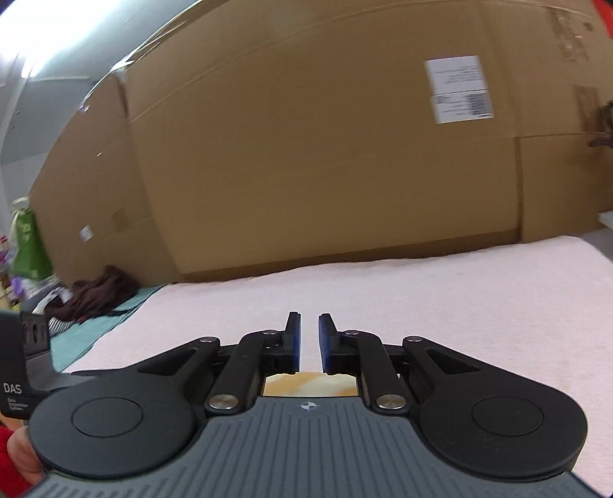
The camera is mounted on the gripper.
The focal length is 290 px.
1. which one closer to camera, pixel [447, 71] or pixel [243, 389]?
pixel [243, 389]
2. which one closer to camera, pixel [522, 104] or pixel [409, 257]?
pixel [522, 104]
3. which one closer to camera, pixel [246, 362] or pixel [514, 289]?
pixel [246, 362]
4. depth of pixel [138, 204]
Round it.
55 cm
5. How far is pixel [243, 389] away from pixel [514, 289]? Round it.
28 cm
